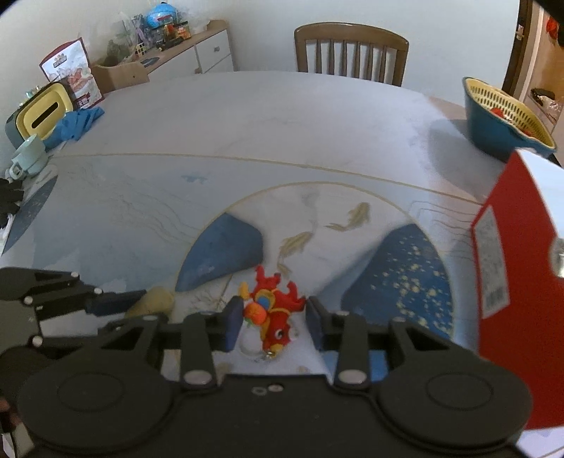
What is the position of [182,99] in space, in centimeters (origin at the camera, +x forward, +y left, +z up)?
(45.1, 18.7, 28.6)

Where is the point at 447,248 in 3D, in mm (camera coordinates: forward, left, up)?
(218, -169, -7)

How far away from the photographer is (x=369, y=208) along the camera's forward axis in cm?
25.3

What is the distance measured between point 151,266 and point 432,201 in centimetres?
30.3

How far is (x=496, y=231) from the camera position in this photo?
17.1 cm

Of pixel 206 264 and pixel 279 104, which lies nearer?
pixel 206 264

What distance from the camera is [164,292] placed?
207mm

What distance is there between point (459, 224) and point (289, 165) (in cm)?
20.6

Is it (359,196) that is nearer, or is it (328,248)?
(328,248)

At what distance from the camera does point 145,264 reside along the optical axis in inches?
9.44

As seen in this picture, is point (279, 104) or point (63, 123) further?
point (63, 123)

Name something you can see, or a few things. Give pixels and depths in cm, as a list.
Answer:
- red plush keychain (273, 311): 14.2 cm

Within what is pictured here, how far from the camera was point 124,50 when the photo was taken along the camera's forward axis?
0.65 m

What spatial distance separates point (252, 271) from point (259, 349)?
68 mm

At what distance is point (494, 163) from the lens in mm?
283

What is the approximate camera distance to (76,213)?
0.30 m

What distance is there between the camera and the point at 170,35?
750 millimetres

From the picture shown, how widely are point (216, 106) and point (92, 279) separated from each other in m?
0.34
